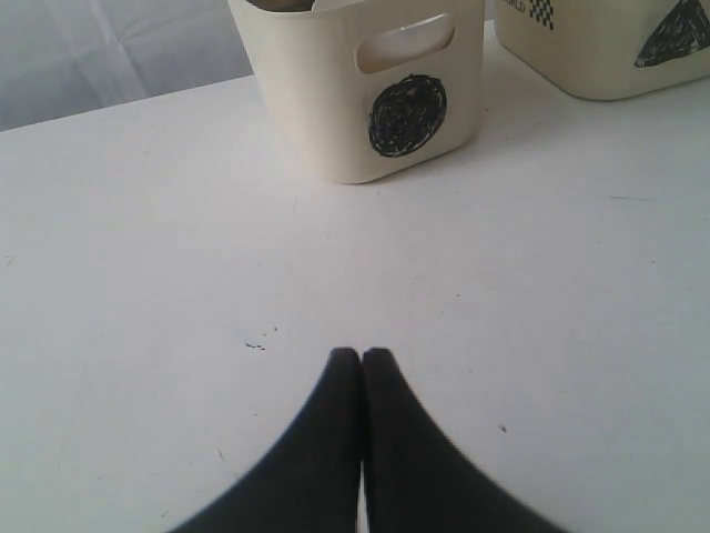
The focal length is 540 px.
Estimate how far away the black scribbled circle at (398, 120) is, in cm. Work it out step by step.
Physical size ≈ 6.8 cm
Opposite edges: (369, 136), (445, 96)
Size in pixels = √((445 - 369)² + (136 - 96)²) = 86 px
Distance from the camera = focal length · physical size / size in pixels = 540 · 6.8 / 86 = 42.7 cm
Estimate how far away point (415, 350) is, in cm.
31.8
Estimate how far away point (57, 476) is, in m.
0.29
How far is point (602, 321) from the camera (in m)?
0.31
